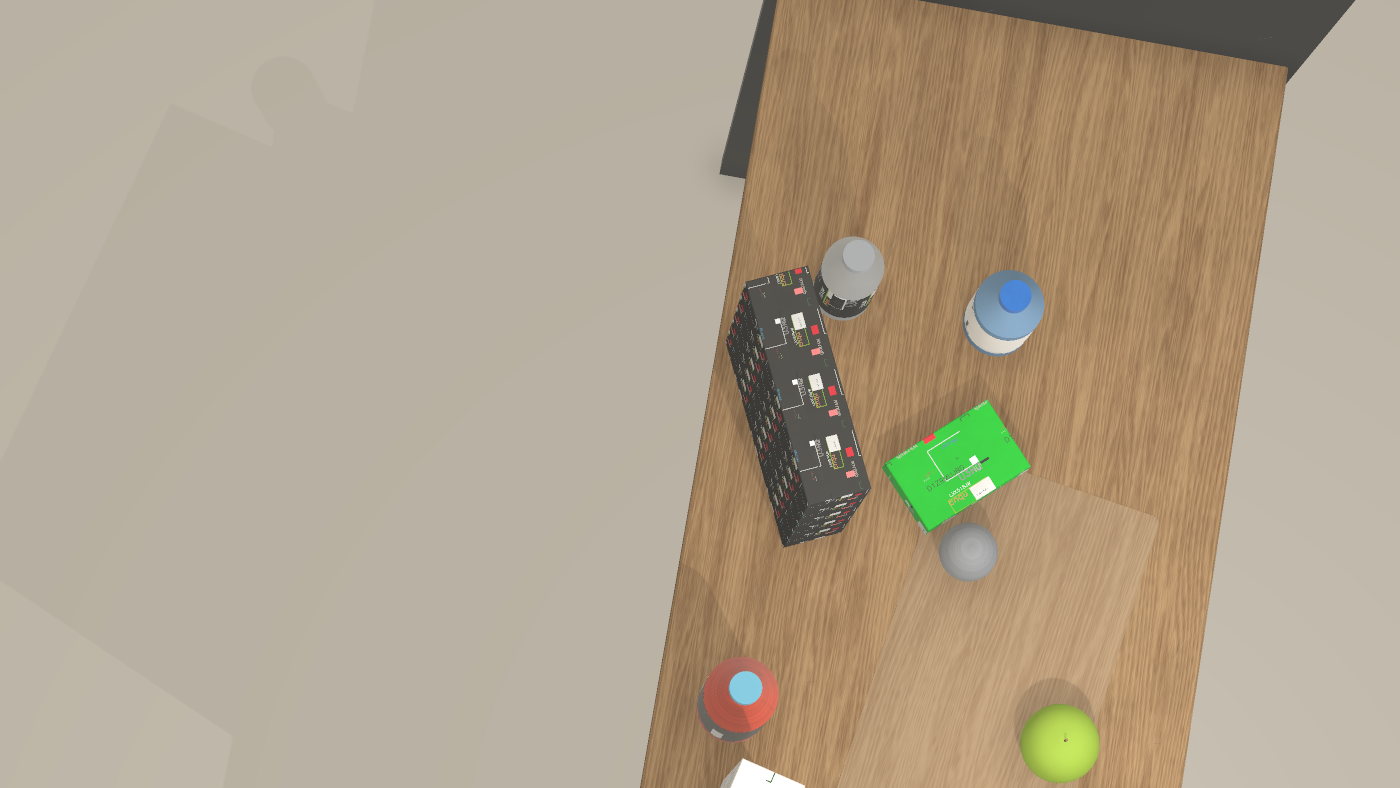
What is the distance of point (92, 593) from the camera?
4512 mm

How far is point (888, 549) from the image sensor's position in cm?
367.9

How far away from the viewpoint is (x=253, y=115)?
462.1 cm

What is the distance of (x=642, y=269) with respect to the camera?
4614mm

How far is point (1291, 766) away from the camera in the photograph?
14.942 feet

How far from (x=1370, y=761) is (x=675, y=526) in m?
0.883

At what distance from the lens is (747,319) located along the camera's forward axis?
3.472 metres

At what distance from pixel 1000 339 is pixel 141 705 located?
134.9cm

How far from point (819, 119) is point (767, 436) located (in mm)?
369

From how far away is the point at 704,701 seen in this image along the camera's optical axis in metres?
3.512

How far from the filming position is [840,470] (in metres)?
3.387

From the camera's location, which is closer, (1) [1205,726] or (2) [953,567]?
(2) [953,567]

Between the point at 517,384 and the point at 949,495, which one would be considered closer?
the point at 949,495

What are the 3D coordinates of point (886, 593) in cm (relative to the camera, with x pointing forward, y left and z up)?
(367.1, -18.1, -19.3)

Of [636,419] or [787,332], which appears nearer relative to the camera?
[787,332]

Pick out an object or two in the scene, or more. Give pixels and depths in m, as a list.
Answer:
- ball (968, 551): 3.624 m

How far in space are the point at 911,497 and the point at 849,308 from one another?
0.630 ft

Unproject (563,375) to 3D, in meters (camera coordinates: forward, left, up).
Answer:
(4.587, 0.165, 0.022)
